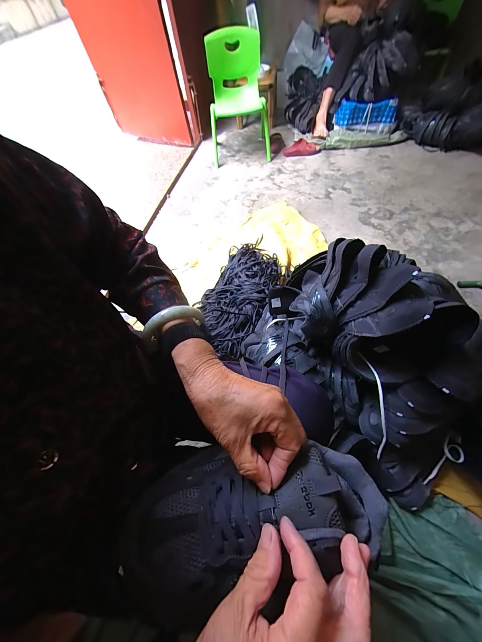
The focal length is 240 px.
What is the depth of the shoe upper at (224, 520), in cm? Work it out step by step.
Edges: (118, 574), (375, 482)
Real size: about 25.6 cm
Size in the image = sqrt((375 - 118)^2 + (574 - 482)^2) = 273 px
Depth = focal length * real size / size in the image = 240 * 25.6 / 273 = 22.5 cm
